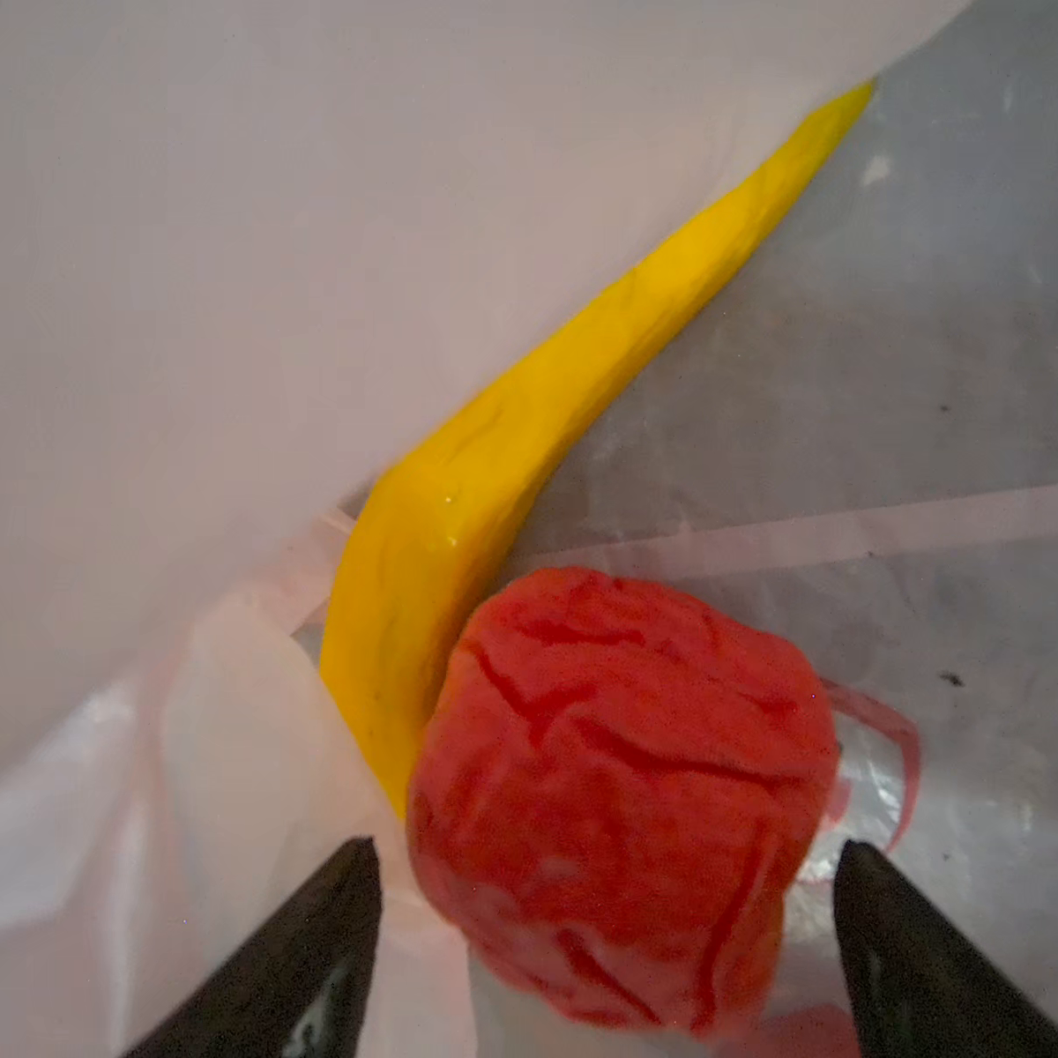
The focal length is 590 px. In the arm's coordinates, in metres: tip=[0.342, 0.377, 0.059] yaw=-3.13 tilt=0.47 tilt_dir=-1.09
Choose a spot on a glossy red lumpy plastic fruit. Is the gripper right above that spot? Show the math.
Glossy red lumpy plastic fruit: pixel (626, 769)
Spot straight below the gripper: (605, 867)
Gap right in the image: about 0.006 m
Gap up in the image: about 0.022 m
Image right, in the arm's axes = (cos(yaw), sin(yaw)) = (cos(-3.13), sin(-3.13)) = (-1.000, -0.012)
Image up, in the arm's axes = (-sin(yaw), cos(yaw)) = (0.012, -1.000)
Move = gap right * image right + gap up * image up = 0.006 * (-1.000, -0.012) + 0.022 * (0.012, -1.000) = (-0.006, -0.022) m
New position = tip + move = (0.342, 0.377) + (-0.006, -0.022) = (0.336, 0.355) m
Length of the move = sqrt((-0.006)^2 + (-0.022)^2) = 0.023 m
Lined up (within 0.02 m)? 0.023 >= 0.02, so no
